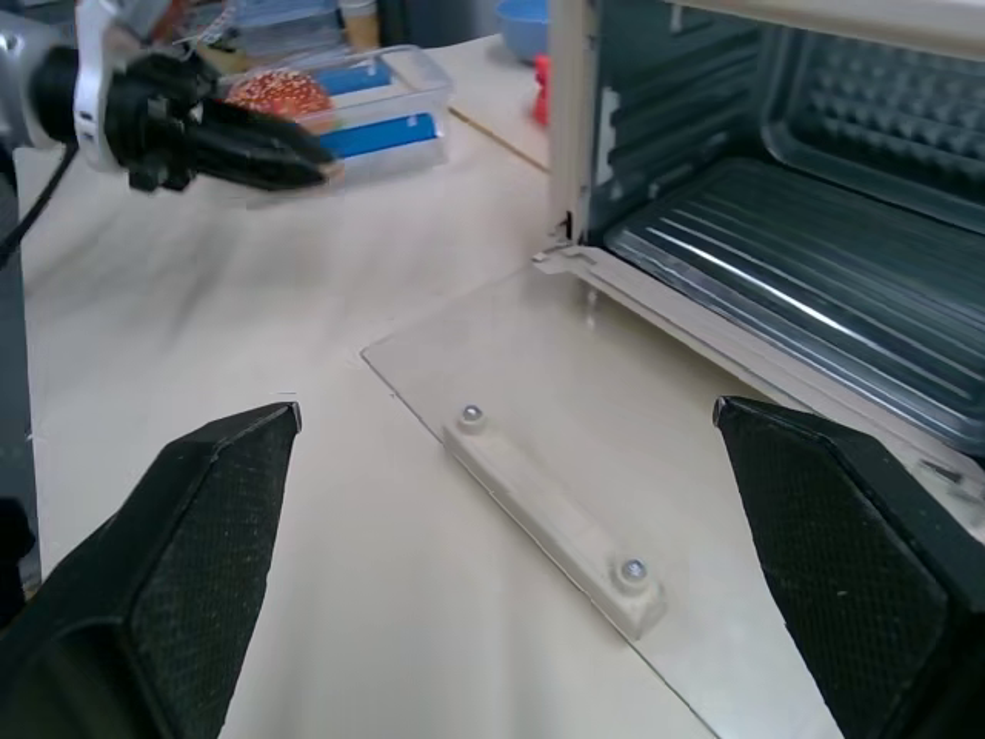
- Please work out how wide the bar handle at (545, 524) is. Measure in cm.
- about 2.3 centimetres
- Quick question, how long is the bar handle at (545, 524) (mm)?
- about 119 millimetres
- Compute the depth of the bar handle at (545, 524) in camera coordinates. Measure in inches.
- about 9.8 inches
